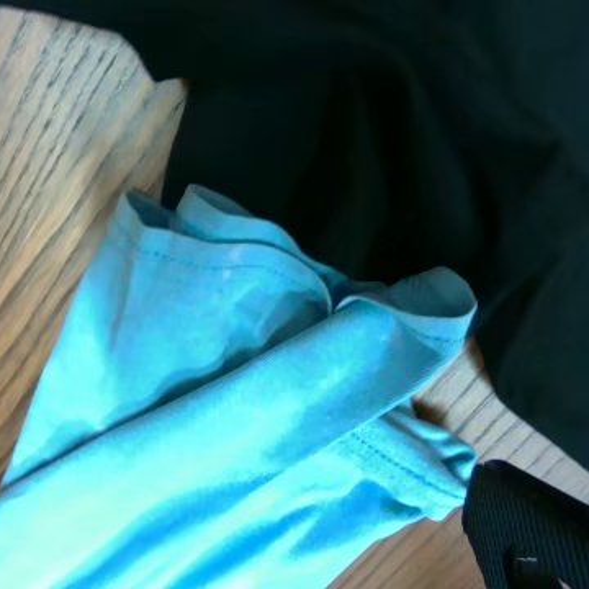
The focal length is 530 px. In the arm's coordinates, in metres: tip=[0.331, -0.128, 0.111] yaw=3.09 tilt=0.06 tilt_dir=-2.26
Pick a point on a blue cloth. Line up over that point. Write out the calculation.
Blue cloth: pixel (228, 452)
Going straight down, the gripper lands at: (209, 290)
Offset right in the picture ≈ 0.008 m
Offset up in the picture ≈ -0.069 m
Picture right, in the arm's axes = (cos(yaw), sin(yaw)) = (cos(3.09), sin(3.09)) = (-0.999, 0.052)
Picture up, in the arm's axes = (-sin(yaw), cos(yaw)) = (-0.052, -0.999)
Move = offset right * picture right + offset up * picture up = 0.008 * (-0.999, 0.052) + (-0.069) * (-0.052, -0.999) = (-0.004, 0.069) m
Goal = tip + move = (0.331, -0.128) + (-0.004, 0.069) = (0.327, -0.059) m
Length of the move = sqrt((-0.004)^2 + 0.069^2) = 0.069 m
Already lined up (within 0.02 m)? 0.069 >= 0.02, so no
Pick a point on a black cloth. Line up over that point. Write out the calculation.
Black cloth: pixel (496, 139)
Going straight down, the gripper lands at: (209, 290)
Offset right in the picture ≈ 0.085 m
Offset up in the picture ≈ 0.052 m
Picture right, in the arm's axes = (cos(yaw), sin(yaw)) = (cos(3.09), sin(3.09)) = (-0.999, 0.052)
Picture up, in the arm's axes = (-sin(yaw), cos(yaw)) = (-0.052, -0.999)
Move = offset right * picture right + offset up * picture up = 0.085 * (-0.999, 0.052) + 0.052 * (-0.052, -0.999) = (-0.088, -0.048) m
Goal = tip + move = (0.331, -0.128) + (-0.088, -0.048) = (0.243, -0.176) m
Length of the move = sqrt((-0.088)^2 + (-0.048)^2) = 0.100 m
Already lined up (within 0.02 m)? 0.100 >= 0.02, so no
